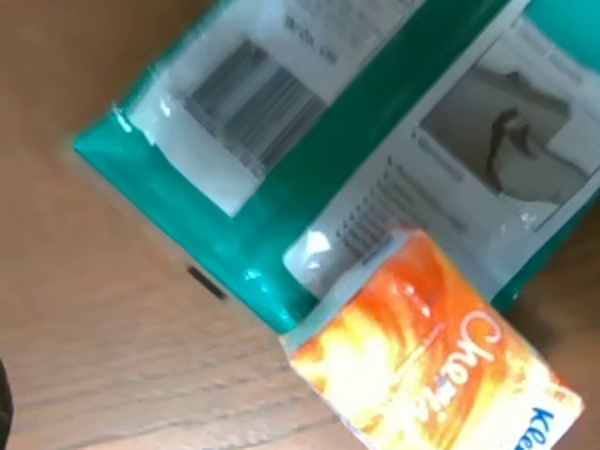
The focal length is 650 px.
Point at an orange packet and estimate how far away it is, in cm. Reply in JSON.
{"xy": [435, 381], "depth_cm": 17.3}
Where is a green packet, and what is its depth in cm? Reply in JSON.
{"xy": [435, 71], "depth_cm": 20.2}
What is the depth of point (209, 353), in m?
0.208
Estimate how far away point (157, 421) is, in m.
0.204
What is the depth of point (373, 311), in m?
0.173
